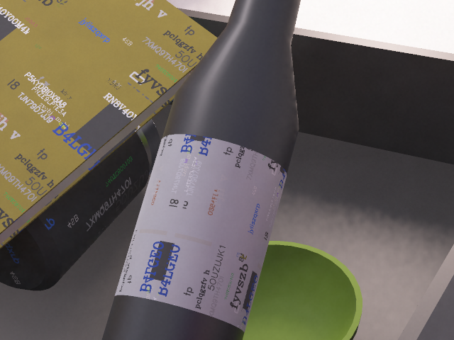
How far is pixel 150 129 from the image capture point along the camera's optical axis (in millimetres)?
672

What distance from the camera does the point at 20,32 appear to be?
2.100ft

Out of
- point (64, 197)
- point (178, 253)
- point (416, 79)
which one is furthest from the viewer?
point (416, 79)

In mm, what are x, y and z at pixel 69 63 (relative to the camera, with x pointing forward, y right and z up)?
(626, -84, 57)

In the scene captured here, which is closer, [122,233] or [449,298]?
[449,298]

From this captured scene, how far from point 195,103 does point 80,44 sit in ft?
0.442

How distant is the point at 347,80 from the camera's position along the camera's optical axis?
2.261 feet

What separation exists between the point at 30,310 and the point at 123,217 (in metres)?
0.086

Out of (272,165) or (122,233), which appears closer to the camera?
(272,165)

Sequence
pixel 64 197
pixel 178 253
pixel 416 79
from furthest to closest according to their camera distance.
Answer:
pixel 416 79 → pixel 64 197 → pixel 178 253

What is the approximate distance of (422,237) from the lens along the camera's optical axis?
638 millimetres

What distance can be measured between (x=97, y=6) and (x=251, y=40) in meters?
0.142

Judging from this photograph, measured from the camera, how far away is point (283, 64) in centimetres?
53.5

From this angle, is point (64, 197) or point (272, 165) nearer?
point (272, 165)

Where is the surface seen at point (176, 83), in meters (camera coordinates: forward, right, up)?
(0.613, -0.027, 0.046)

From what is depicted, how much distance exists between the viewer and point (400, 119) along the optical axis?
2.251 feet

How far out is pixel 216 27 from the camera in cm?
71.6

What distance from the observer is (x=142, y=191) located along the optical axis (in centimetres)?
70.5

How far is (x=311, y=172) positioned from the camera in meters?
0.698

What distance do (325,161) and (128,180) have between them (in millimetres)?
126

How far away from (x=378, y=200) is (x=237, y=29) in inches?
6.85

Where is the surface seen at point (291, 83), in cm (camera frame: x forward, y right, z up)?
(53.8, 3.0, 4.0)

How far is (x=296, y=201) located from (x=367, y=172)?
4.8cm
